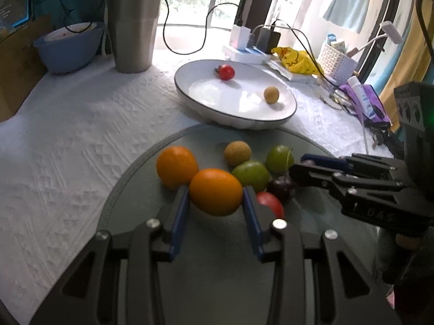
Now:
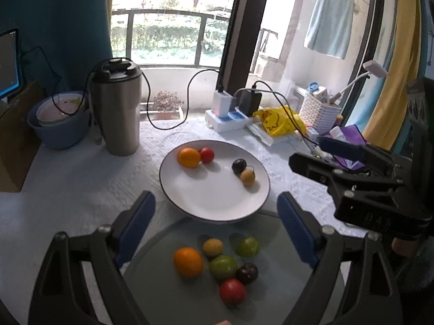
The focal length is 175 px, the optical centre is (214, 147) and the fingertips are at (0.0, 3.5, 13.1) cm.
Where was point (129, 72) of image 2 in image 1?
out of view
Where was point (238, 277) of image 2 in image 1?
[271, 191]
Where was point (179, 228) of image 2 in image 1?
[193, 133]
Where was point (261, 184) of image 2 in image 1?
[285, 104]
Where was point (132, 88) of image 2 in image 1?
out of view
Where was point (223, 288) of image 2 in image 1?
[254, 201]
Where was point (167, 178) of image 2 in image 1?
[185, 80]
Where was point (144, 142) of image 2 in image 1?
[157, 63]
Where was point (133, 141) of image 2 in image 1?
[146, 55]
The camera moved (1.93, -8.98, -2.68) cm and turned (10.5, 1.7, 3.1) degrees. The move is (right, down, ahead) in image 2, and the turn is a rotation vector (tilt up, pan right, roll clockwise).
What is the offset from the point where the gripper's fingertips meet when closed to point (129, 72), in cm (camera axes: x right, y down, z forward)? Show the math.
In image 1: out of view, so can't triangulate
Estimated depth ~ 22.6 cm
Right of the camera ~ -12.9 cm
Down from the camera ~ -11.4 cm
Offset = (right, down, depth) - fingertips = (-12.9, -11.4, 22.6) - (0.0, 3.5, 13.1) = (-12.9, -14.9, 9.5) cm
Would closing now pinch that exact spot? no
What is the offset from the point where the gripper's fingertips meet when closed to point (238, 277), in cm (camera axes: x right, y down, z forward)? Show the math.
In image 1: (271, 191)
Lens distortion: too large to triangulate
Estimated depth ~ 15.9 cm
Right of the camera ~ 2.7 cm
Down from the camera ~ 15.0 cm
Offset = (right, down, depth) - fingertips = (2.7, 15.0, 15.9) - (0.0, 3.5, 13.1) = (2.7, 11.5, 2.8) cm
Would closing now pinch that exact spot? no
